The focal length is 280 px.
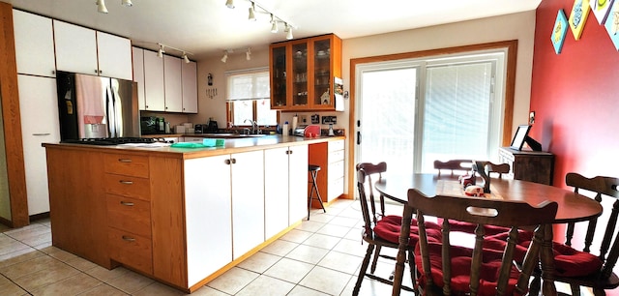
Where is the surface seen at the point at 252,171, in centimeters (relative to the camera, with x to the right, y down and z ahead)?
(-46, 19, 225)

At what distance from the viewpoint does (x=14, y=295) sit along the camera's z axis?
5.88ft

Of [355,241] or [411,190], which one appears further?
[355,241]

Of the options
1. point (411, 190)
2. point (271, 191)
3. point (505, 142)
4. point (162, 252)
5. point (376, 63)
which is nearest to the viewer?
point (411, 190)

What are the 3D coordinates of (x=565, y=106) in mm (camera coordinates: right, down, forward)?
(1985, -319, 2143)

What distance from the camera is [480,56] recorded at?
3.28 m

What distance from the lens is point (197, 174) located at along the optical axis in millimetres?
1757

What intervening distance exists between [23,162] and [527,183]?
184 inches

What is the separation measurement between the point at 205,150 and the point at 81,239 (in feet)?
4.90

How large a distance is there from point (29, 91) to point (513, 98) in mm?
5359

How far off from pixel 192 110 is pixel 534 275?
5323 mm

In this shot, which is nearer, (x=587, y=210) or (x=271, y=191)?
(x=587, y=210)

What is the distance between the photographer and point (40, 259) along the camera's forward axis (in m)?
2.26

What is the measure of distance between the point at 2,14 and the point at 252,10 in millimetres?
2569

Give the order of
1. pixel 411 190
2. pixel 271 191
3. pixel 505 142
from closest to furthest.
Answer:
pixel 411 190 → pixel 271 191 → pixel 505 142

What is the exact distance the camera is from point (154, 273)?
6.18ft

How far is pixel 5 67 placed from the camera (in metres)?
2.81

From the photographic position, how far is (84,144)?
2191mm

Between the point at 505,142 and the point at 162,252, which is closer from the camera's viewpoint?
the point at 162,252

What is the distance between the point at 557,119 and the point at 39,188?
17.2 ft

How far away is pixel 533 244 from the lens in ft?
3.15

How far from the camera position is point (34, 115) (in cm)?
308

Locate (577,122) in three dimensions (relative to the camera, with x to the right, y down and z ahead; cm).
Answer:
(188, -18, 193)
